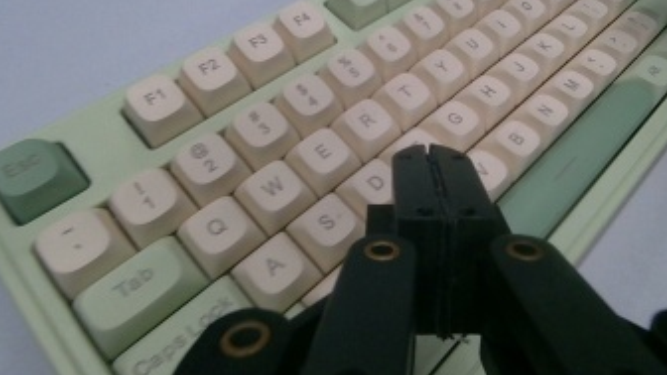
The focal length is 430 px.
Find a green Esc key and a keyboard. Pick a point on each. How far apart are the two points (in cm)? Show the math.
Green Esc key: at (34, 173), depth ≈ 11.4 cm
Keyboard: at (509, 46), depth ≈ 17.4 cm
Offset in the image plane ≈ 15.2 cm
Depth offset = 17.4 − 11.4 = 6.0 cm
Straight-line distance = √(offset in the image plane² + depth offset²) = √(15.2² + 6.0²) = 16.3 cm
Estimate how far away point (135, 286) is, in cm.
10.6
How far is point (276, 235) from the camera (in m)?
0.121
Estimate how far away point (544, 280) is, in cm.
6.3
